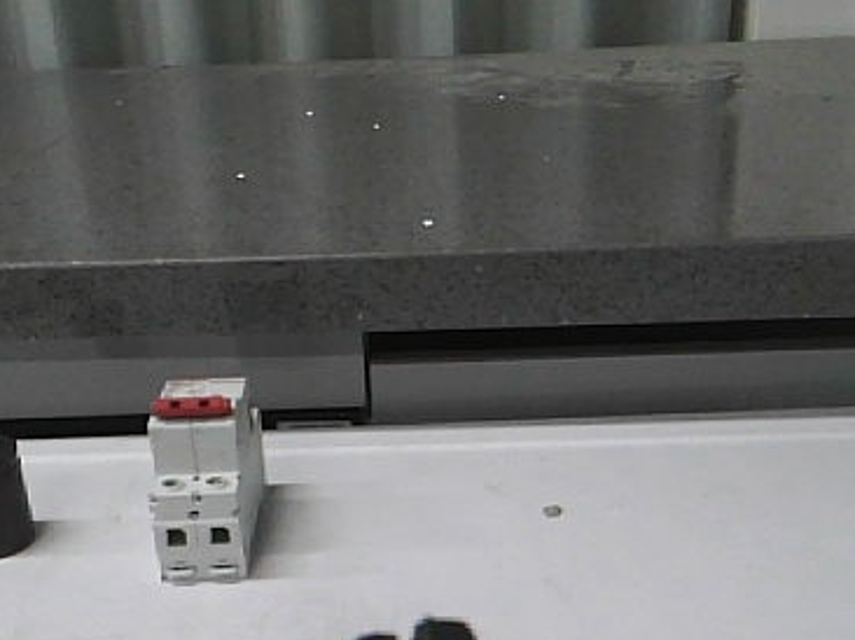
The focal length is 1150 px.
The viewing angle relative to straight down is 69 degrees.
